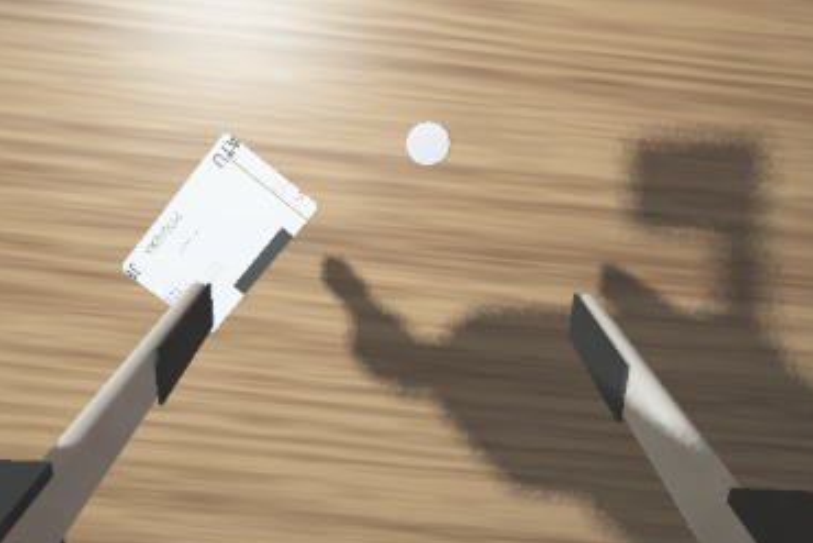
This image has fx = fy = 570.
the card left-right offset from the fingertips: left 81 mm
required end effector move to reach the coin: right 15 mm, up 32 mm and forward 101 mm
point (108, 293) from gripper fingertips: 174 mm
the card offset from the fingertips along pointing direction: 98 mm
